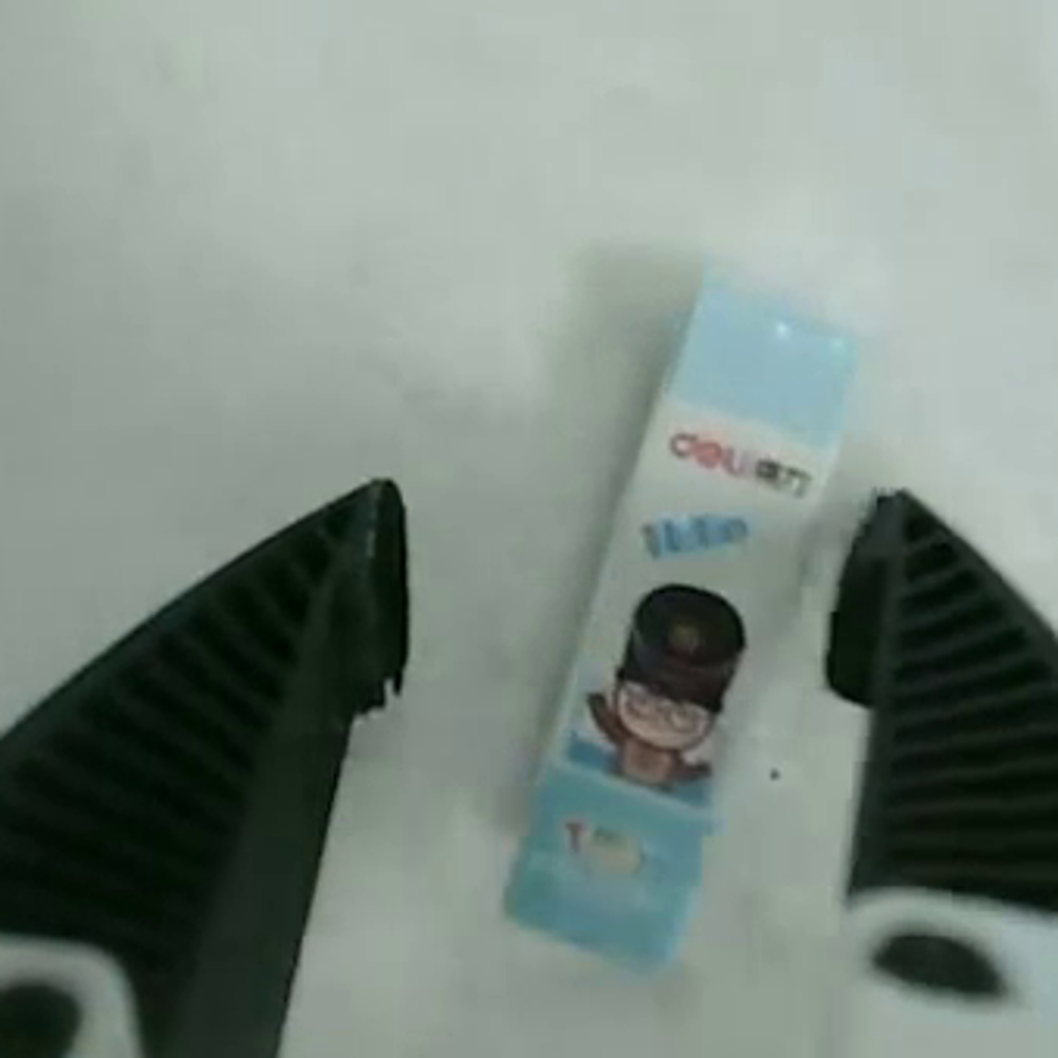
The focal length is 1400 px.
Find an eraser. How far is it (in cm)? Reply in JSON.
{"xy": [706, 557], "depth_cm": 14.6}
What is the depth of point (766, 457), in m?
0.144
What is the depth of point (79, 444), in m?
0.164
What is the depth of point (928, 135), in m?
0.150
